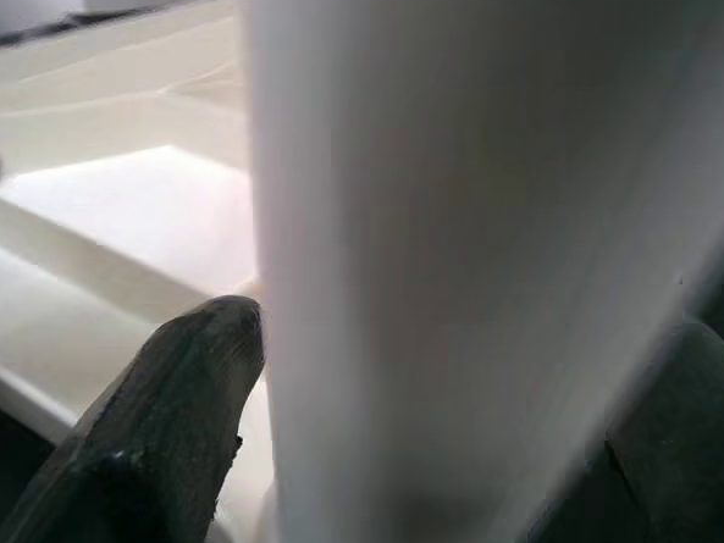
the point at x=193, y=397 observed depth:
7 cm.
estimated depth of the point at x=501, y=127:
5 cm.
camera-to-point at x=683, y=454 distance:
7 cm.
the point at x=360, y=100 observed depth:
7 cm.
distance camera to the point at x=380, y=114:
6 cm.
the point at x=211, y=338 camera distance:
7 cm.
camera-to-point at x=457, y=187 distance:
5 cm.
